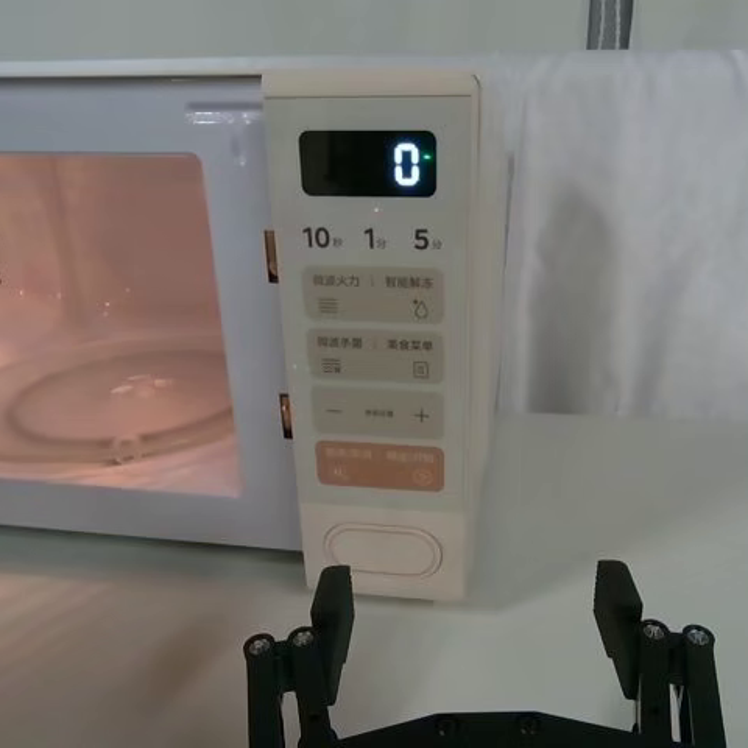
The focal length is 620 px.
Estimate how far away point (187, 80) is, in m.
0.231
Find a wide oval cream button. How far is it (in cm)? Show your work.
Location: (387, 549)
Edge pixels: (325, 546), (442, 554)
Apparent size = sqrt((442 - 325)**2 + (554 - 546)**2) = 117 px
True size ~ 5.7 cm
Distance from the camera = focal length * true size / apparent size = 620 * 5.7 / 117 = 30.2 cm
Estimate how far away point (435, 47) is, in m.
0.679
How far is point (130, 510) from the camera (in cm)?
31.1
